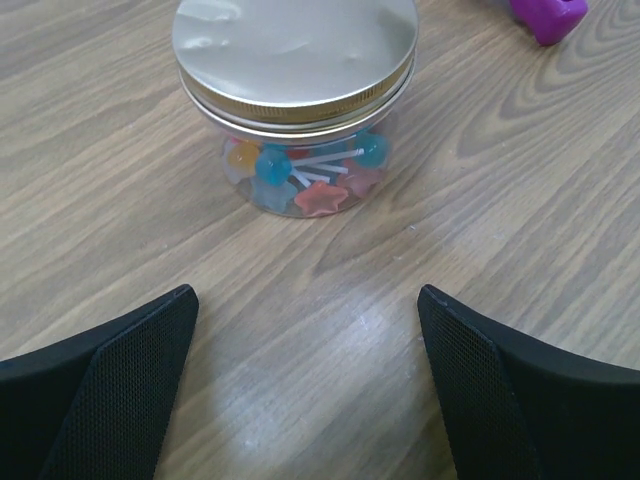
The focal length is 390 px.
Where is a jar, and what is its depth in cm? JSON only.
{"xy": [301, 79], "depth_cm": 11.6}
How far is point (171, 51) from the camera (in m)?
0.220
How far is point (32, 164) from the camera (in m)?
0.184
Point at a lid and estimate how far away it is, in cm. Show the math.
Location: (274, 65)
Opposite edges: (179, 66), (412, 66)
Size in the image = 412 - 179 = 233 px
Actual size ≈ 7.3 cm
Distance = focal length × actual size / size in the image = 390 × 7.3 / 233 = 12.2 cm
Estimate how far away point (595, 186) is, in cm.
17.8
